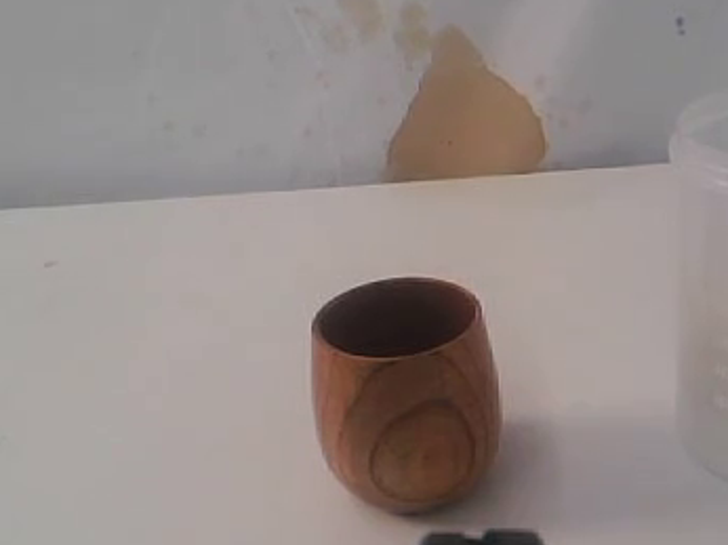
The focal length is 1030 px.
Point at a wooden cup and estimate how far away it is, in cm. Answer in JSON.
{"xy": [402, 358], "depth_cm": 36.9}
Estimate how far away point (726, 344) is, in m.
0.387
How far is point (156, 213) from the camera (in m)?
0.697
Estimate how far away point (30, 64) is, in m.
0.694
